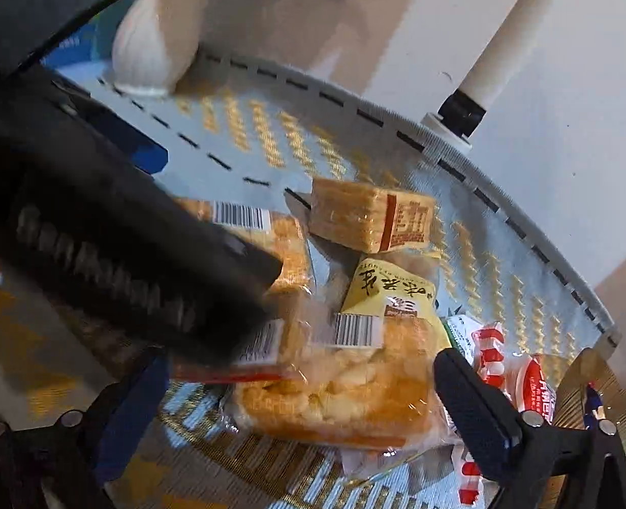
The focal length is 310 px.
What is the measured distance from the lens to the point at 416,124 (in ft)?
0.688

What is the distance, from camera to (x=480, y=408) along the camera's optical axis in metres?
0.072

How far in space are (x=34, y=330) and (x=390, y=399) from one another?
15.0cm

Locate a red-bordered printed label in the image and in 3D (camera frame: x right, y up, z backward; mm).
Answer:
(409, 223), at (59, 19, -186)

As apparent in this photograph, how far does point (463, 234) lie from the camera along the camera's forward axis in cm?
24.2

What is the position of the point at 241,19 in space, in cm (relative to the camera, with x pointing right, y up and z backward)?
(-8.2, 28.3, -29.3)

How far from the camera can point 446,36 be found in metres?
0.230

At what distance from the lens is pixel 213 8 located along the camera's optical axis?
0.964 feet

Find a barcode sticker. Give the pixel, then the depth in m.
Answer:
(358, 330), 0.122 m

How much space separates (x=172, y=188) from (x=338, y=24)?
241mm

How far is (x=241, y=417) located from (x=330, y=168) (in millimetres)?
214

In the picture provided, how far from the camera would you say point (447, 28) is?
0.225 m

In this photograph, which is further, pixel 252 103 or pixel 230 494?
pixel 252 103

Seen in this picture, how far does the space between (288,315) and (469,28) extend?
1.012 ft

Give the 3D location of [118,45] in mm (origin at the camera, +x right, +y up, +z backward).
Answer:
(-184, 205, -210)

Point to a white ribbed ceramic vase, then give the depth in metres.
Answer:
[148, 54], 0.221 metres

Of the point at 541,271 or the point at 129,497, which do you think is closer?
the point at 129,497

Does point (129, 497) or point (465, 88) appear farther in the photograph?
point (465, 88)

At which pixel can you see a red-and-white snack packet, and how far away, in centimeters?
(534,389), 12.9 centimeters

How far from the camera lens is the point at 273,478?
0.350ft

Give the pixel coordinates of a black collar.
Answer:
(462,114)

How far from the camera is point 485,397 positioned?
74mm
